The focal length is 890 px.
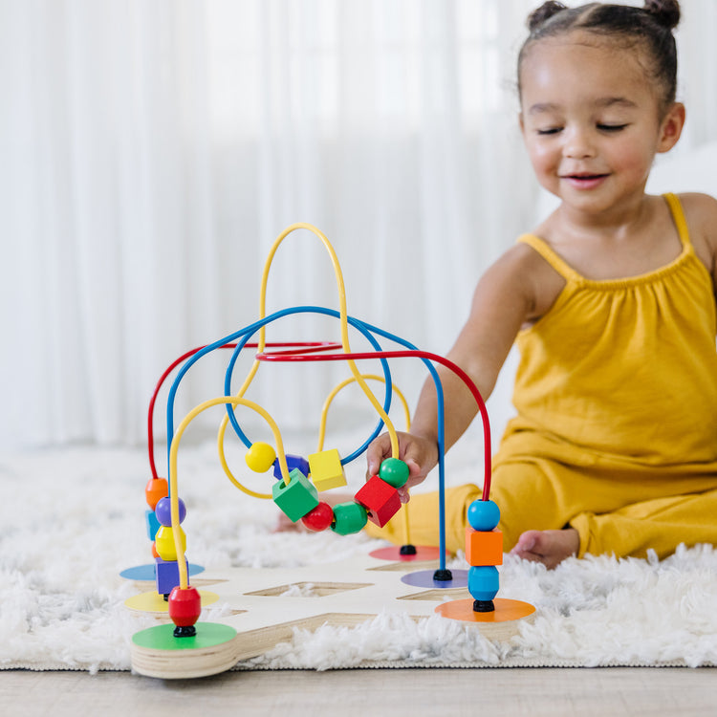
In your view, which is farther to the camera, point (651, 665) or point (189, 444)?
point (189, 444)

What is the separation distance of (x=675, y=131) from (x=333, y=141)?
3.68ft

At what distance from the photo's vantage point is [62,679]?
0.62m

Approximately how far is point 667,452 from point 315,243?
1.16 metres

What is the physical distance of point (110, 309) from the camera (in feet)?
6.81

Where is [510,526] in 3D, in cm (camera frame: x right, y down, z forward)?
(16, 18, 96)

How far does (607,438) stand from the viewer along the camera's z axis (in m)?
1.04

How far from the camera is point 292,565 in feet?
3.01

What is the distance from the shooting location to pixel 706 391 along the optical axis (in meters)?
1.05

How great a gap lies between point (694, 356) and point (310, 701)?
0.67 meters

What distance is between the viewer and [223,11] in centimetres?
206

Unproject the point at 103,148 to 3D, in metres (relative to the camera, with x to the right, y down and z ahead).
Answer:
(-0.60, -0.49, 2.08)

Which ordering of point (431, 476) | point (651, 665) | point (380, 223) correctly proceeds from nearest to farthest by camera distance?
point (651, 665) → point (431, 476) → point (380, 223)

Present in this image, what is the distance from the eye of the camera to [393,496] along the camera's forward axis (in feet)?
2.19

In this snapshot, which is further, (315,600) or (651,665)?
(315,600)

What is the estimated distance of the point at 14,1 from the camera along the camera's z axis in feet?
6.75

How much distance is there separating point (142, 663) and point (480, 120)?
1.70m

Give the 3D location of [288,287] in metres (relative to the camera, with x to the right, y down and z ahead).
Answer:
(-0.16, -0.16, 2.03)

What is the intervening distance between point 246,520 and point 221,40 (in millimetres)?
1351

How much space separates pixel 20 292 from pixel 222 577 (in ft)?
4.90

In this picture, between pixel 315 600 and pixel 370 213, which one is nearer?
pixel 315 600

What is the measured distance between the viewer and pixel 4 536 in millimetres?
1034

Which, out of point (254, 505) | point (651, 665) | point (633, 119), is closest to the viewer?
point (651, 665)
